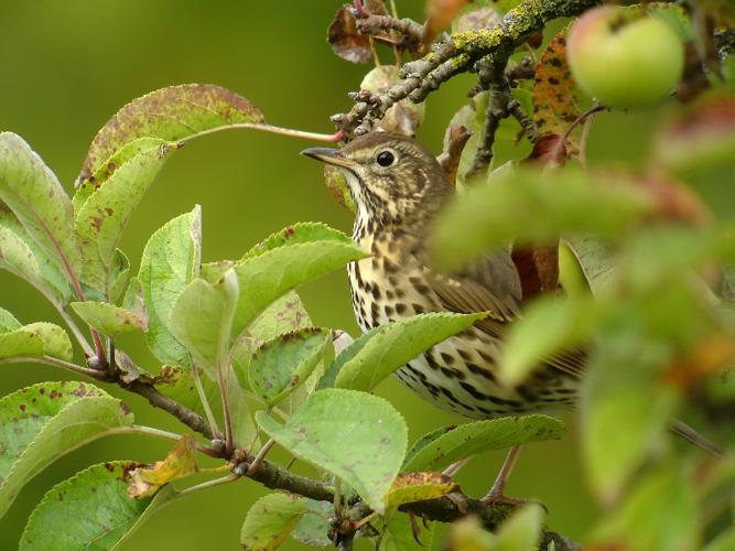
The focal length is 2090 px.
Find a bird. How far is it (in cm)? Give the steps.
Pixel: (418, 287)
Opposite edges: (348, 144), (517, 452)
Span in pixels = sqrt((517 - 348)^2 + (452 - 144)^2) = 351 px
True span: about 15.3 cm
Depth = focal length * true span / span in pixels = 2090 * 15.3 / 351 = 91.1 cm
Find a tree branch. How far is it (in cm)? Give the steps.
Pixel: (418, 508)
Opposite edges: (233, 472), (580, 548)
Span in pixels = sqrt((580 - 233)^2 + (548 - 472)^2) = 355 px
True span: about 12.2 cm
Depth = focal length * true span / span in pixels = 2090 * 12.2 / 355 = 71.8 cm
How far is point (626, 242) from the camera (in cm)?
43.6
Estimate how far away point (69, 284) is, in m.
0.673
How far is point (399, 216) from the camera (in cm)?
95.9
